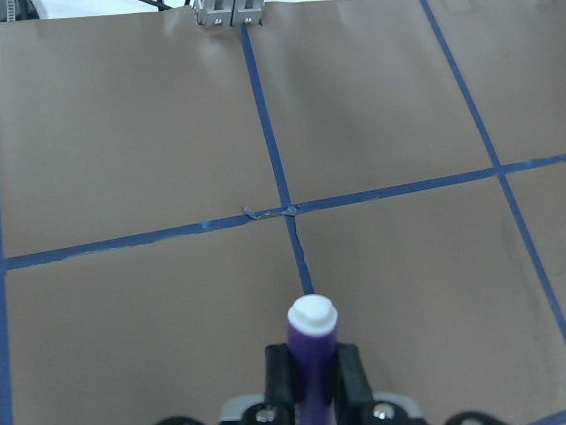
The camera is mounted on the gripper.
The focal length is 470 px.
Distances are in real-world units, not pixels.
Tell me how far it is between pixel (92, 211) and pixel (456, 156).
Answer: 36.9 cm
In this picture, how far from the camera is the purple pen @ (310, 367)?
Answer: 14.1 cm
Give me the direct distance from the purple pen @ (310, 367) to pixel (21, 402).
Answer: 29.6 cm
